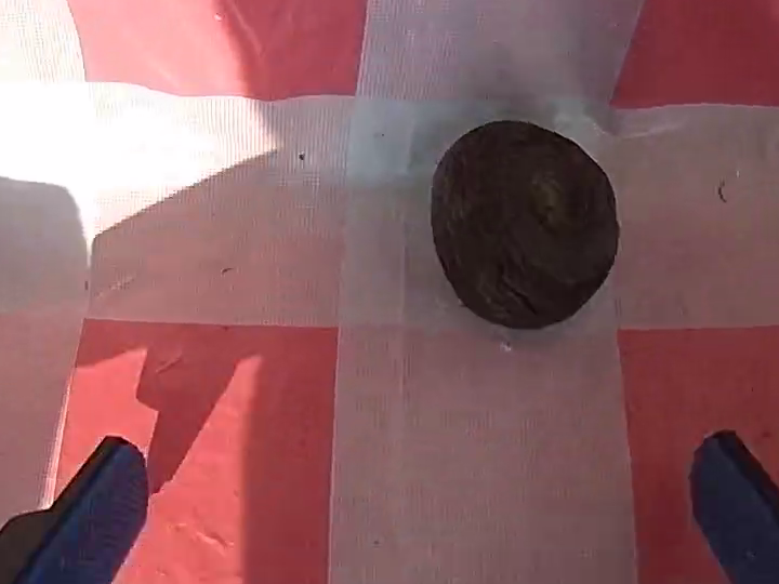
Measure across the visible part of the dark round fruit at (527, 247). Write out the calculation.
Physical span ≈ 4.0 cm
Edges: (512, 120), (538, 329)
Span in the image = √((538 − 512)² + (329 − 120)²) = 211 px
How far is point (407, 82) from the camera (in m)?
0.125
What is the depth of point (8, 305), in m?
0.130
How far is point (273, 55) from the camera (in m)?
0.117
